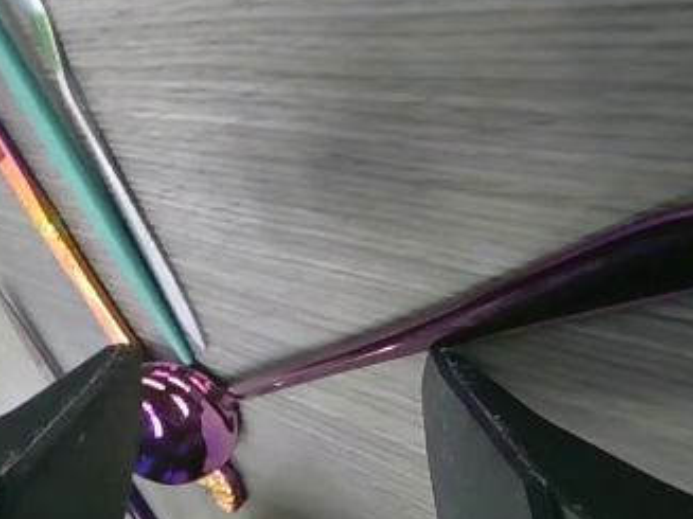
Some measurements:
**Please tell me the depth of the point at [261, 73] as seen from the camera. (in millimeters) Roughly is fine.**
139 millimetres

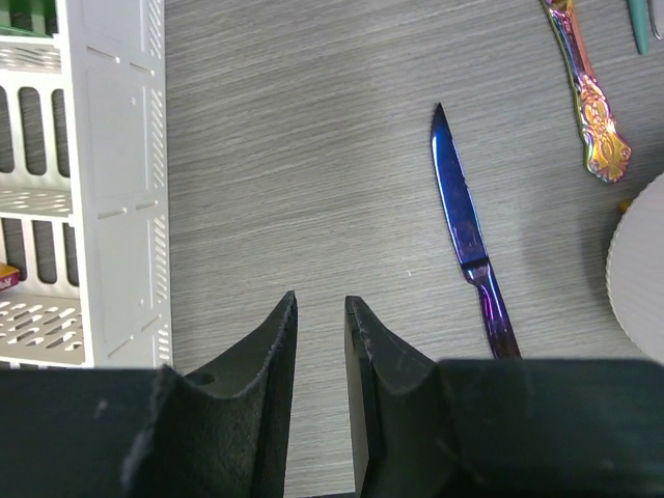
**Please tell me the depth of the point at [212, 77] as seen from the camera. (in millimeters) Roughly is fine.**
261 millimetres

